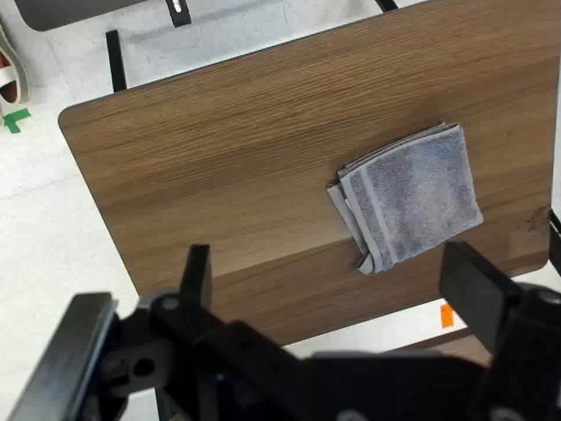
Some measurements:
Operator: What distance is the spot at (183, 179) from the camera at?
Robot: 0.564 m.
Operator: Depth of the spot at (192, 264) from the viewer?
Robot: 0.137 m.
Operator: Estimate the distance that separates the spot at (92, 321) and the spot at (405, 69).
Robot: 0.539 m.
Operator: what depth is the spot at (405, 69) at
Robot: 0.555 m.
